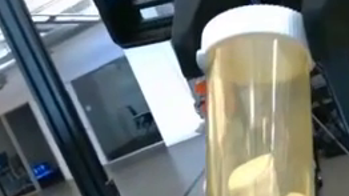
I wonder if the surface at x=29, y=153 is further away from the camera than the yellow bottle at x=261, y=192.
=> yes
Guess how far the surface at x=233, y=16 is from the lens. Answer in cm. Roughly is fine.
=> Roughly 11 cm.
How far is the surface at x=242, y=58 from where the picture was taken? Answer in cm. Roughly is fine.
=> I'd estimate 10 cm.
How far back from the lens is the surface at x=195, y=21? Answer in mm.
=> Roughly 120 mm from the viewpoint.
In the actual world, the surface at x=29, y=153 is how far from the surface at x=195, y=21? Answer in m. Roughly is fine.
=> Roughly 4.96 m.
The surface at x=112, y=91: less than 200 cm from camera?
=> no
